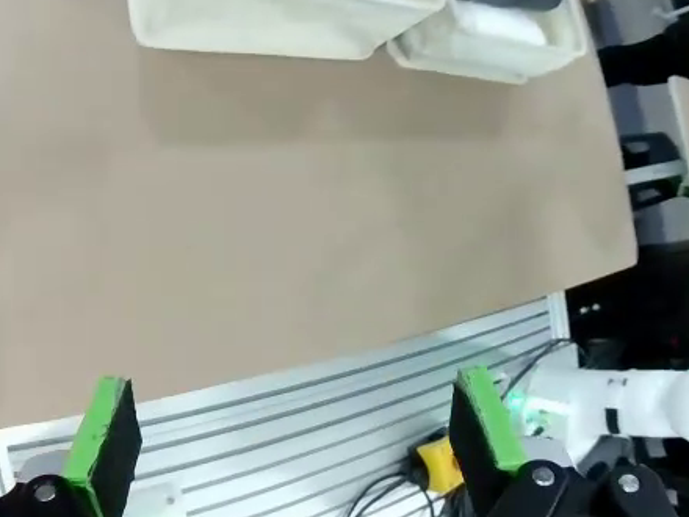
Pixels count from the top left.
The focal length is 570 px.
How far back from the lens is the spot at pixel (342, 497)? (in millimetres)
That's 727 millimetres.

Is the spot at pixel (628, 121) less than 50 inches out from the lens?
No.

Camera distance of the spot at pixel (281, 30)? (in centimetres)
Close to 49.8 centimetres.

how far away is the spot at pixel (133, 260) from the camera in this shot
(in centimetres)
The camera is 44.9 centimetres from the spot at pixel (133, 260).

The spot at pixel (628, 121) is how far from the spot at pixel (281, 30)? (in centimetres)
My estimate is 292.4 centimetres.

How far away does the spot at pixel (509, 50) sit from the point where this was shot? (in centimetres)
Its depth is about 64.4 centimetres.

